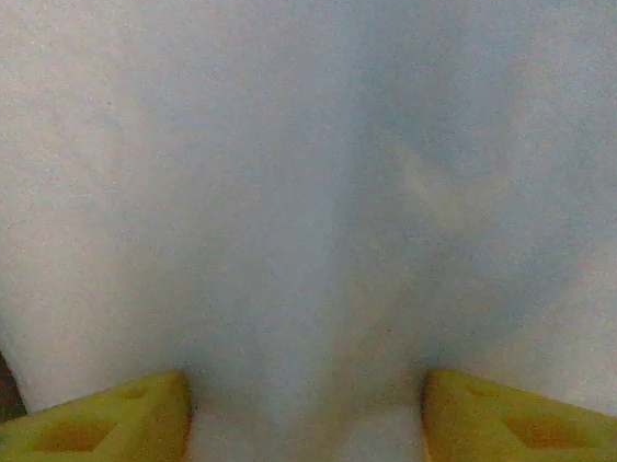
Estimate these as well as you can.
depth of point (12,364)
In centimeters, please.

Approximately 9 centimeters.

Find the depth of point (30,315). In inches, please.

I'd estimate 4 inches.

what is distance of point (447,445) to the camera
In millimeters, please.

Around 78 millimeters.

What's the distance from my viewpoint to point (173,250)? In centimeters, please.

The depth is 9 centimeters.

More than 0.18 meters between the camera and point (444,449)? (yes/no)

No

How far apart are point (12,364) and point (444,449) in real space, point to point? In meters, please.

About 0.09 meters apart.

